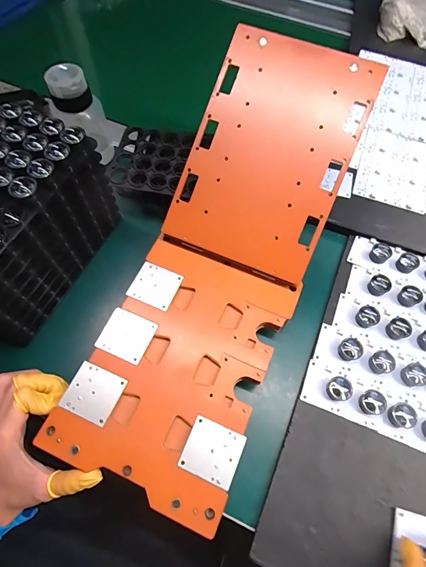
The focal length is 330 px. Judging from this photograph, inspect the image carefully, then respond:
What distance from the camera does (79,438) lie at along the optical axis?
28.6cm

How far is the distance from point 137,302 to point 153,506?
181 mm

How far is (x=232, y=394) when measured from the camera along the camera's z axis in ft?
1.01

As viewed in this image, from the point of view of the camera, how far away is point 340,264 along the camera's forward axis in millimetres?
403

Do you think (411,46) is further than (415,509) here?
Yes

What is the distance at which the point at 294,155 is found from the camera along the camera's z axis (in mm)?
337

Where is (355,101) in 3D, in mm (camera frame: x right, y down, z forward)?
(142, -182, 328)

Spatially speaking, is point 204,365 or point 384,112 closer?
point 204,365

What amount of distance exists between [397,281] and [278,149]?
20.9cm

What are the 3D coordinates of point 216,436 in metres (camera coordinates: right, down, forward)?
(0.003, 0.135, 0.288)

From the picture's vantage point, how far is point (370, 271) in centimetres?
39.4

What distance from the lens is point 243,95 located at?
34.2cm

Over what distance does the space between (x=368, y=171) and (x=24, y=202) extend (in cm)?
42.0

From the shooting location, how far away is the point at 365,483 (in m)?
0.30

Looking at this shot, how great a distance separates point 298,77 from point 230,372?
0.31 meters

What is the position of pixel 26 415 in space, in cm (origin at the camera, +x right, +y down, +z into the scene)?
(-16.6, 11.8, 29.3)

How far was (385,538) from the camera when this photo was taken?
11.08 inches

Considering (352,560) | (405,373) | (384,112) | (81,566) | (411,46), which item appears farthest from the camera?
(411,46)

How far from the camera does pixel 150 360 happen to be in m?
0.32

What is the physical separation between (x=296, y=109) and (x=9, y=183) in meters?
0.28

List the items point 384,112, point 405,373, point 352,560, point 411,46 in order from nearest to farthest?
point 352,560
point 405,373
point 384,112
point 411,46

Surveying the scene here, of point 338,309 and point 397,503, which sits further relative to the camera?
point 338,309
